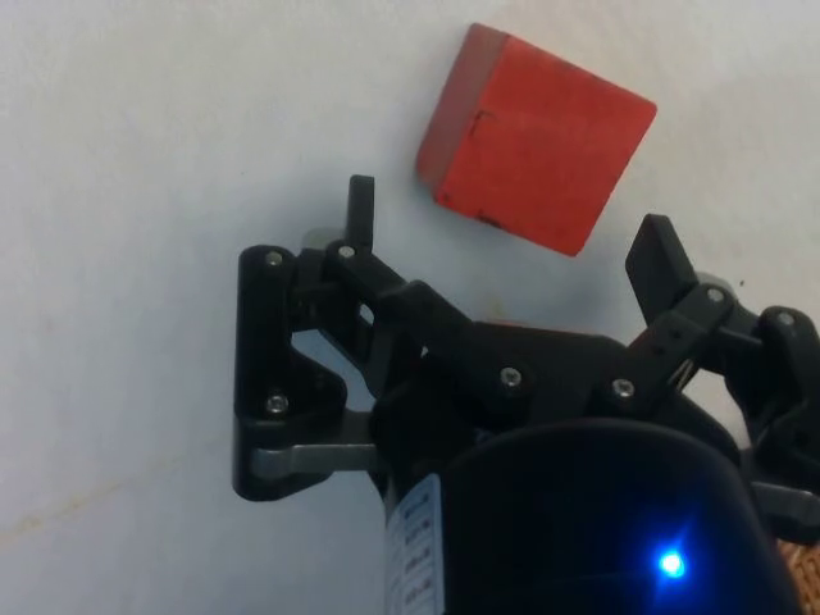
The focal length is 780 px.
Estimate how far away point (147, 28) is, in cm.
23.9
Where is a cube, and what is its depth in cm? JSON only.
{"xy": [537, 139], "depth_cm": 21.5}
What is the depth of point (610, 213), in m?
0.283
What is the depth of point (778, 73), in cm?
26.9
